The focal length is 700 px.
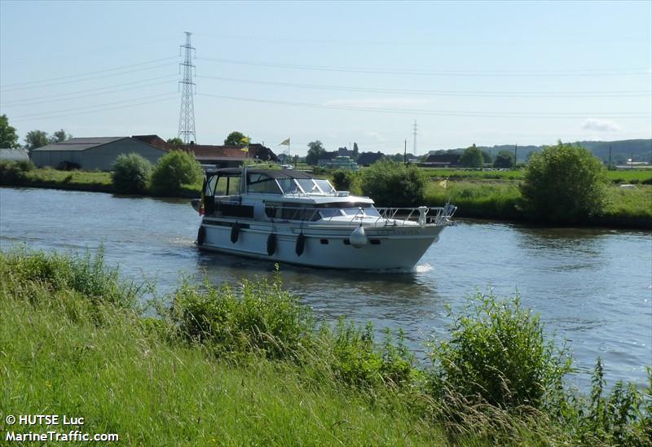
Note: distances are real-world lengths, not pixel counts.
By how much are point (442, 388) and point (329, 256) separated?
17309mm

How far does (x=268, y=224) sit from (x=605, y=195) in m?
27.8

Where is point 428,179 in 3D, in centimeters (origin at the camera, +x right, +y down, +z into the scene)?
(808, -348, 5525)

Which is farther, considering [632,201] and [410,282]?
[632,201]

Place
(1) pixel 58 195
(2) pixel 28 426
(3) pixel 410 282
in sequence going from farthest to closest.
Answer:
(1) pixel 58 195 → (3) pixel 410 282 → (2) pixel 28 426

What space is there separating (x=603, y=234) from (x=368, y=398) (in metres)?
36.5

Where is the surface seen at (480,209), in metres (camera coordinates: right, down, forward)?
(11.21, -1.01, 50.78)

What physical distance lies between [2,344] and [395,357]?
4.85 meters

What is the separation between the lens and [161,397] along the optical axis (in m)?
6.51

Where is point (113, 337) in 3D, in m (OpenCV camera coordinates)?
(-2.69, 1.44, 8.86)

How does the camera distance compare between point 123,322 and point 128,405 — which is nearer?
point 128,405

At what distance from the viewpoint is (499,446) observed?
261 inches

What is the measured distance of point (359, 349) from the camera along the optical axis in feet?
31.3

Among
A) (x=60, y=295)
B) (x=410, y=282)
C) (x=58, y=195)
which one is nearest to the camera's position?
(x=60, y=295)

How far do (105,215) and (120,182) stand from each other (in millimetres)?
27255

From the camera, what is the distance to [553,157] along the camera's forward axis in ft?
156

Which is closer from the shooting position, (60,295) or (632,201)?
(60,295)

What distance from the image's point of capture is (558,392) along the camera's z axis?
26.1 feet

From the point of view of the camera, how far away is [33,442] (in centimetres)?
536

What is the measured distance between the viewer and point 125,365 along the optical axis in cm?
748

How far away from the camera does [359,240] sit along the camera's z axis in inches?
939

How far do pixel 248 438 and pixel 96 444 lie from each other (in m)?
1.21

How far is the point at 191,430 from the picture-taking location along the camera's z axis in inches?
233
